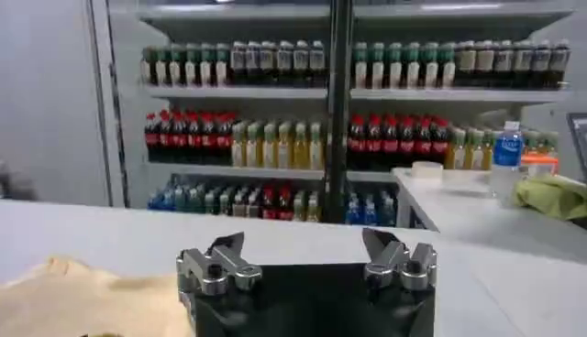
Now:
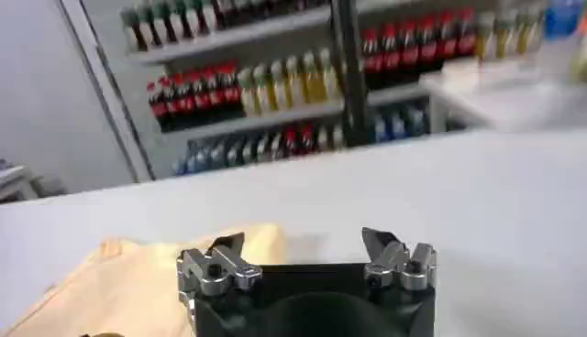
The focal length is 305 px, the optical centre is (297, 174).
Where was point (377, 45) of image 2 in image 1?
[363, 129]
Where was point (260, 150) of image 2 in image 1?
[237, 199]
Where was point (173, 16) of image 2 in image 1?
[189, 63]
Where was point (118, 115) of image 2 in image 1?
[111, 133]
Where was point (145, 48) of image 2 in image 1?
[156, 83]
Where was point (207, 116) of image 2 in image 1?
[196, 156]
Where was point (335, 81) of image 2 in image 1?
[319, 153]
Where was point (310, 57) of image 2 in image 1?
[302, 126]
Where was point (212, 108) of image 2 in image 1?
[202, 149]
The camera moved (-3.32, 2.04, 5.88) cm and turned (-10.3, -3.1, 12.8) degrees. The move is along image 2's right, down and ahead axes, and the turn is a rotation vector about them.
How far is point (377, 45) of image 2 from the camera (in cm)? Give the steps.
In image 1: (363, 129)
Lens distortion: small
With the camera's turn undone = (363, 129) rotated by (10.3, 3.1, -12.8) degrees = (365, 54)
Shift in x = 365 − 377 = -12 px
Pixels from centre = 365 − 297 = 68 px
Depth = (focal length × move right − pixels from centre × move ahead) / shift = (305 × (-3.32) − 68 × 5.88) / (-12) = (-1012.6 − 399.84) / (-12) = -1412.44 / (-12) = 117.7 cm
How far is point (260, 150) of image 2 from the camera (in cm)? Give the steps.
In image 1: (237, 199)
Lens distortion: small
With the camera's turn undone = (237, 199) rotated by (10.3, 3.1, -12.8) degrees = (255, 155)
Shift in x = 255 − 260 = -5 px, too small to triangulate
Depth by eye ≈ 138.4 cm
